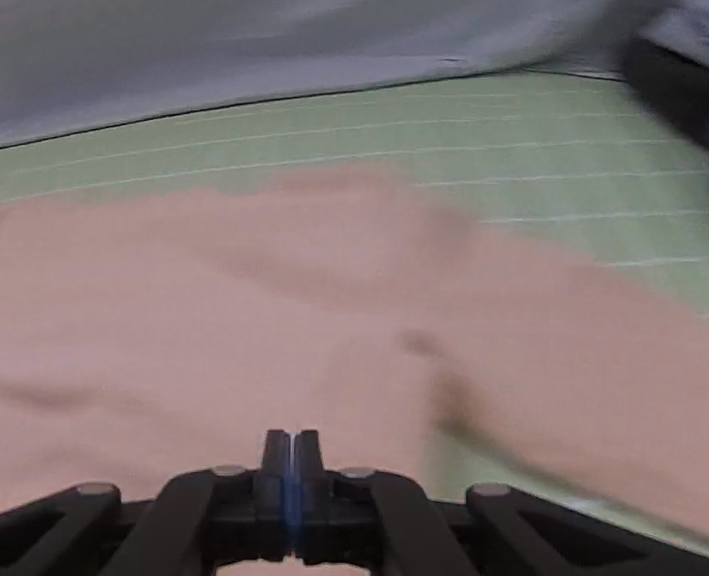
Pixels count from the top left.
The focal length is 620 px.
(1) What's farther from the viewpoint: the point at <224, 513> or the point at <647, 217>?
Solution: The point at <647, 217>, I'd say.
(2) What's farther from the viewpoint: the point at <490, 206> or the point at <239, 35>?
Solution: The point at <239, 35>, I'd say.
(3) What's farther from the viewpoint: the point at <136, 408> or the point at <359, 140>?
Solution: The point at <359, 140>, I'd say.
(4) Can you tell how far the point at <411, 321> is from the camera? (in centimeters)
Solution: Roughly 30.0 cm from the viewpoint.
